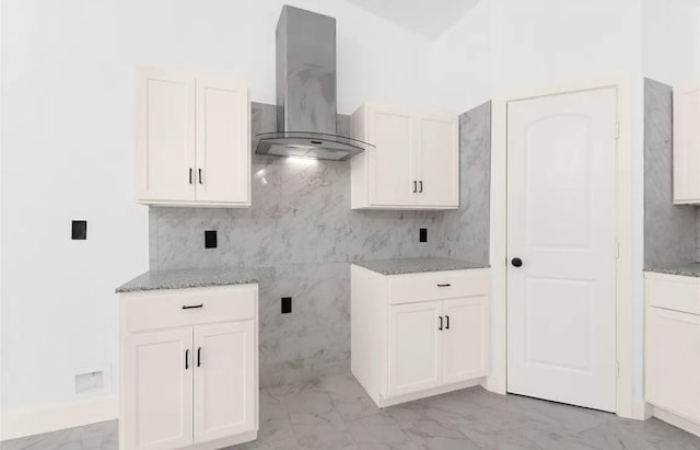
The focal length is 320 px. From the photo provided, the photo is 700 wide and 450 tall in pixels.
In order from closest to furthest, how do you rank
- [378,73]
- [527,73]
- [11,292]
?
1. [11,292]
2. [527,73]
3. [378,73]

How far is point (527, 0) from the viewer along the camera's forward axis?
2318mm

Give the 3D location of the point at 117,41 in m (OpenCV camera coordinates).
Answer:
(-1.53, -1.21, 2.09)

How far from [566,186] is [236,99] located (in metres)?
2.28

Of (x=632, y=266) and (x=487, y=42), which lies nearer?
(x=632, y=266)

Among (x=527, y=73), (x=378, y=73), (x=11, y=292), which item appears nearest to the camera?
(x=11, y=292)

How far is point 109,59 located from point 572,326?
357 cm

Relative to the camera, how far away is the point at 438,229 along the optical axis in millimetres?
2984

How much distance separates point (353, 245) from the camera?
2717mm

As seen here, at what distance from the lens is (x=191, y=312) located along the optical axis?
167cm

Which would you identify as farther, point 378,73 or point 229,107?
point 378,73

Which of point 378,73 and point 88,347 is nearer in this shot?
point 88,347

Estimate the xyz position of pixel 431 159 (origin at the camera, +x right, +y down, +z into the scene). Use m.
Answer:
(0.67, -0.54, 2.62)

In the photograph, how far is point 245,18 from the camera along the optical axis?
243cm

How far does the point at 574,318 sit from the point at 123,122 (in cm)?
330

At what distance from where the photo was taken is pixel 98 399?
80.0 inches

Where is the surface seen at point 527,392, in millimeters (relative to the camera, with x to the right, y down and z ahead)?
(1280, 1205, 2281)

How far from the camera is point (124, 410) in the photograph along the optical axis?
1.56 m

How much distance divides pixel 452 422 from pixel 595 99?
2305 mm

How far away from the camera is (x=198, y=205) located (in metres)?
1.97

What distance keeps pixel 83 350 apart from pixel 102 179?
3.62ft

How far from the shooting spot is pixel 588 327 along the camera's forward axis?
6.99 feet

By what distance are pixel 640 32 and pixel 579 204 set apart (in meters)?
1.11
